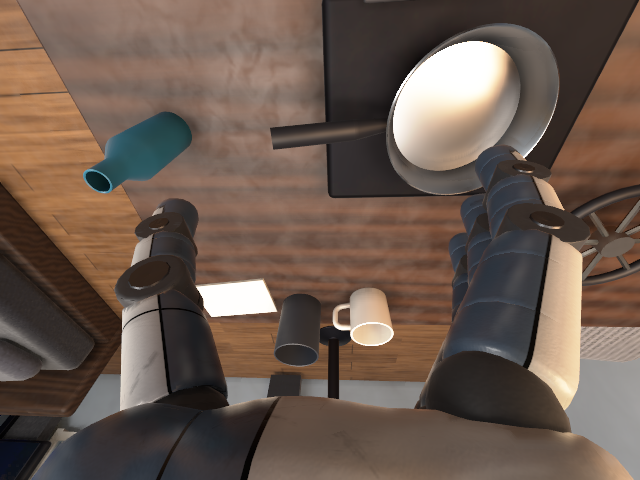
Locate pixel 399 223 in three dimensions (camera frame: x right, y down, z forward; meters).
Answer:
(0.138, -0.029, 0.464)

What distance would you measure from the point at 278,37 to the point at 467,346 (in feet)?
1.217

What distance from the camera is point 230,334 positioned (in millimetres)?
2094

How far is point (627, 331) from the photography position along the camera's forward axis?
2.605 feet

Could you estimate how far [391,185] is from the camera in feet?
1.233

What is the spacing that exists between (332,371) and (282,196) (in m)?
1.668

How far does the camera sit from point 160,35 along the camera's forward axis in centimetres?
31.2

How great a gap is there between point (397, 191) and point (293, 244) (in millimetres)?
218

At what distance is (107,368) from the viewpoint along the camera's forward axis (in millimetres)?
2577

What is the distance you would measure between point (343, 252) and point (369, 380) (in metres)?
2.398

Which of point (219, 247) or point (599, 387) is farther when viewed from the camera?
point (599, 387)

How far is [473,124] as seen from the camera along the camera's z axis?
316 mm

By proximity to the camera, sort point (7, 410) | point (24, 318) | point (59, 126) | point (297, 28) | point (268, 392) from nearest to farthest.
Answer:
point (297, 28)
point (59, 126)
point (24, 318)
point (7, 410)
point (268, 392)

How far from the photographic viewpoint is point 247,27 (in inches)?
11.95

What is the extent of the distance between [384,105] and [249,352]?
2.341 metres

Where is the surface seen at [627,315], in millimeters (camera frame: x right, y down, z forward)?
(684, 168, 593)

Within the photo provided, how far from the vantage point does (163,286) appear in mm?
84

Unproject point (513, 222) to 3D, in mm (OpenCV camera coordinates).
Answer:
(49, -4, 67)

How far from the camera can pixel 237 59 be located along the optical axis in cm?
32.3

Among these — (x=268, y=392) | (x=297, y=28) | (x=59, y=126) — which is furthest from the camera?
(x=268, y=392)

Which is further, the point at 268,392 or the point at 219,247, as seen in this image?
the point at 268,392

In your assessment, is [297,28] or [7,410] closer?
[297,28]

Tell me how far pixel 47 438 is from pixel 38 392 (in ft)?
3.163
